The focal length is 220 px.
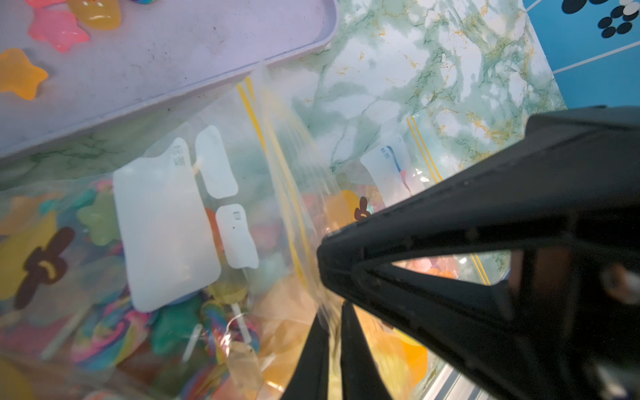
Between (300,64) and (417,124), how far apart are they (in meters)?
0.114

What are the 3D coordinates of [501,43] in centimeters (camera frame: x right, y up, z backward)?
(23.5, 18.7, -30.7)

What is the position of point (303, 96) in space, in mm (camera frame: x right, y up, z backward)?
(-21, 66, -173)

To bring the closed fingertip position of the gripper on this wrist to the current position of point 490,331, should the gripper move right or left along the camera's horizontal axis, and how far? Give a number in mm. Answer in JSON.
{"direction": "right", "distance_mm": 48}

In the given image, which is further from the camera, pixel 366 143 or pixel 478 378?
pixel 366 143

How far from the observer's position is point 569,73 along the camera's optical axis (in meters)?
0.388

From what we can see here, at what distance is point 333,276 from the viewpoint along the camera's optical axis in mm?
79

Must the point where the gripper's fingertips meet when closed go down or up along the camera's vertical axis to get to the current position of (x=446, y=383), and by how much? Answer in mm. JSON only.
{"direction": "down", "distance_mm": 108}

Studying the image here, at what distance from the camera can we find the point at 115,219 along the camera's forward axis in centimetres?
9.1

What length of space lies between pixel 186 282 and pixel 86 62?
126 mm

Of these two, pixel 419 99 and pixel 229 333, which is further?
pixel 419 99

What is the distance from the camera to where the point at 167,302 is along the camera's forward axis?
0.093 m

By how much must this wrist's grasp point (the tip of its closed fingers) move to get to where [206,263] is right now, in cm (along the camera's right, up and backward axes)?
(-5.4, 2.0, -0.1)

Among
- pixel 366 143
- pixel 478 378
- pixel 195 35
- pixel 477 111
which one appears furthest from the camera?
pixel 477 111

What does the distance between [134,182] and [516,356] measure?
14.1cm

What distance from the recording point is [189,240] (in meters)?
0.092

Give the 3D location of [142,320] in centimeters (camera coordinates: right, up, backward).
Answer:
(-7.8, -5.2, -9.3)

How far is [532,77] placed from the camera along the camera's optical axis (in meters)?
0.330

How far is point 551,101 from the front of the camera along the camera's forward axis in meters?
0.345

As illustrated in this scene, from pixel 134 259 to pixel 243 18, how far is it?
15.7 centimetres

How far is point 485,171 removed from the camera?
2.40 inches

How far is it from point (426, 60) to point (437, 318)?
246mm

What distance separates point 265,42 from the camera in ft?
0.537

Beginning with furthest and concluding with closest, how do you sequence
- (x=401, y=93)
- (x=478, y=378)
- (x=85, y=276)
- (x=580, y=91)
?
(x=580, y=91) > (x=401, y=93) > (x=85, y=276) > (x=478, y=378)

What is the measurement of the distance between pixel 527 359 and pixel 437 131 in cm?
20.4

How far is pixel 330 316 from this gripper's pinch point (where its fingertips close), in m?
0.012

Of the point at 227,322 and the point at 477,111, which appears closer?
the point at 227,322
